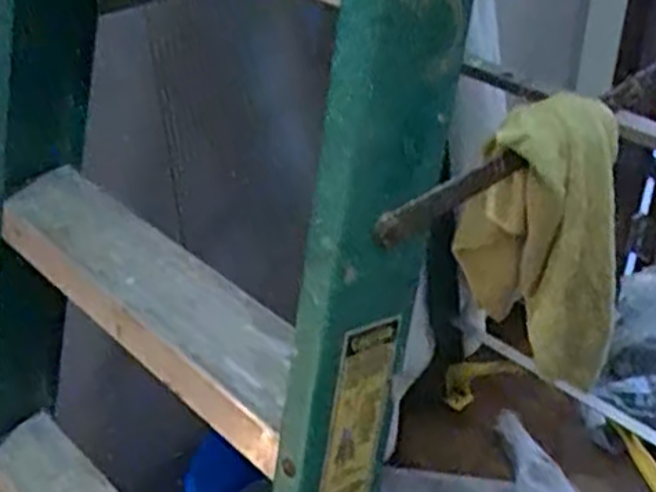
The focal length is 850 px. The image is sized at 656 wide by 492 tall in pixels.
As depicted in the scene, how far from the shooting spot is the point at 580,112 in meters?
0.566

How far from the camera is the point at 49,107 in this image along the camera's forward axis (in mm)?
779

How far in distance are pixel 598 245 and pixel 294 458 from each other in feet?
0.878

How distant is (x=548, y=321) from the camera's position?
2.084 feet

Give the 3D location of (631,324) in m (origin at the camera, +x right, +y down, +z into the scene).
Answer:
(0.573, 0.147, 1.588)

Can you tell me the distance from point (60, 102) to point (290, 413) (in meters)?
0.400

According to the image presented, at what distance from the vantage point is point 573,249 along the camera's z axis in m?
0.599

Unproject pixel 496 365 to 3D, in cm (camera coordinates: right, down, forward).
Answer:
(32.0, 22.7, 160.8)

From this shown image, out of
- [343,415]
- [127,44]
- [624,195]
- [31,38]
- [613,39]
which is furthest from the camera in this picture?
[624,195]

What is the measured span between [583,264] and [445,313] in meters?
0.920

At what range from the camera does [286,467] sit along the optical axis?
550mm

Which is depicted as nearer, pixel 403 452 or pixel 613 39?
pixel 613 39

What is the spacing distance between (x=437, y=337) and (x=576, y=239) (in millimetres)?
988

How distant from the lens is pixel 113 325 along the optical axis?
26.12 inches

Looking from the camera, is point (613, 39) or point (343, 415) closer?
point (343, 415)

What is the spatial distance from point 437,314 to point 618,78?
1.796 ft

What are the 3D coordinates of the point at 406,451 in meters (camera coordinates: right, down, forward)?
(0.162, 0.421, 1.743)

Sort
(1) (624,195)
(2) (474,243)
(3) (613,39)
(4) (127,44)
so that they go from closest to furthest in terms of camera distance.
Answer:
(2) (474,243)
(4) (127,44)
(3) (613,39)
(1) (624,195)

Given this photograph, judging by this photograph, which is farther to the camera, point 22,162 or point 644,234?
point 644,234

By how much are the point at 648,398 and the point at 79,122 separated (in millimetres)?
1177

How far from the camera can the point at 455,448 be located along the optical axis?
1.738 m

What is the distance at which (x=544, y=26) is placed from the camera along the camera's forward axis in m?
1.504

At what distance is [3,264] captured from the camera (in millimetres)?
803
